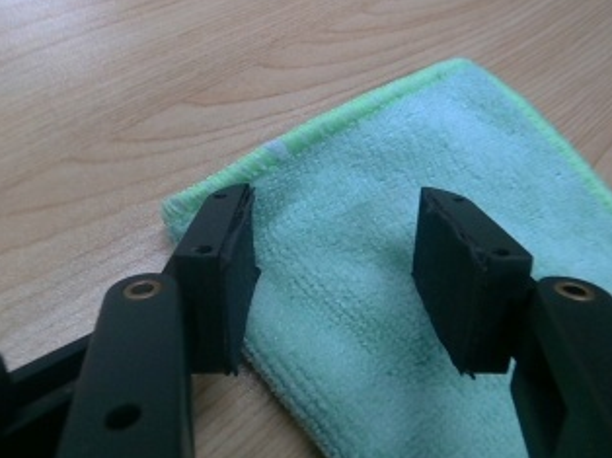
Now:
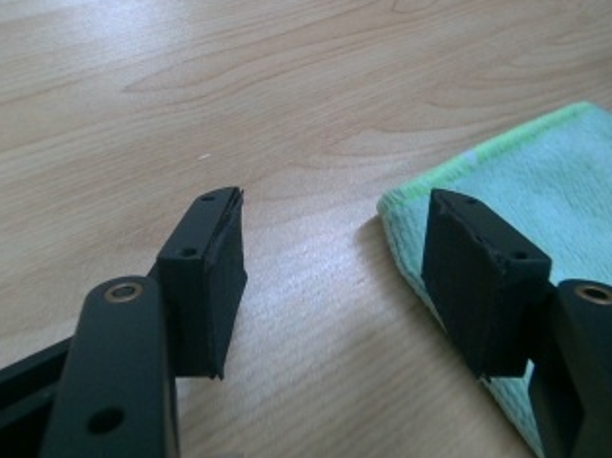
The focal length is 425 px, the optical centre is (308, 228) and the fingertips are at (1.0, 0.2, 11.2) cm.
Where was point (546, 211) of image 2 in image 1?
[391, 202]
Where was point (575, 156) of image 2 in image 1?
[429, 132]
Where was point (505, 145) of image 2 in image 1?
[335, 124]
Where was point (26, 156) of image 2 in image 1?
out of view
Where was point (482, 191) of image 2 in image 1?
[303, 184]
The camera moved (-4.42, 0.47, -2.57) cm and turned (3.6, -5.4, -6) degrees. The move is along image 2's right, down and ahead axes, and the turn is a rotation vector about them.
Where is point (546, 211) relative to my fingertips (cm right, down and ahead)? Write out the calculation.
Same point in image 1: (391, 202)
Lens distortion: small
Corrected for the turn = (391, 202) rotated by (-3.6, 5.4, 6) degrees = (434, 240)
Parallax in x = 434 - 546 = -112 px
Pixels from centre = 434 - 308 = 126 px
Depth = (focal length * move right - pixels from centre * move ahead) / parallax = (425 * (-4.42) - 126 * (-2.57)) / (-112) = (-1878.5 - (-323.82)) / (-112) = -1554.68 / (-112) = 13.9 cm
Right of the camera = (x - centre x) * depth / focal length = (546 - 308) * 13.9 / 425 = 7.8 cm
Down from the camera = (y - centre y) * depth / focal length = (211 - 228) * 13.9 / 425 = -0.6 cm
From the fingertips = (right, down, depth) - fingertips = (7.8, -0.6, 13.9) - (1.0, 0.2, 11.2) = (6.8, -0.8, 2.7) cm
Between the fingers? no
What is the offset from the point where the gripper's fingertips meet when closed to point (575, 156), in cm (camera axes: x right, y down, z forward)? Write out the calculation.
Same point in image 1: (429, 132)
Lens distortion: small
Corrected for the turn = (429, 132) rotated by (-3.6, 5.4, 6) degrees = (480, 173)
Parallax in x = 480 - 575 = -95 px
Pixels from centre = 480 - 308 = 172 px
Depth = (focal length * move right - pixels from centre * move ahead) / parallax = (425 * (-4.42) - 172 * (-2.57)) / (-95) = (-1878.5 - (-442.04)) / (-95) = -1436.46 / (-95) = 15.1 cm
Right of the camera ≈ 9.6 cm
Down from the camera ≈ -2.6 cm
From the fingertips = (right, down, depth) - fingertips = (9.6, -2.6, 15.1) - (1.0, 0.2, 11.2) = (8.6, -2.8, 3.9) cm
Between the fingers? no
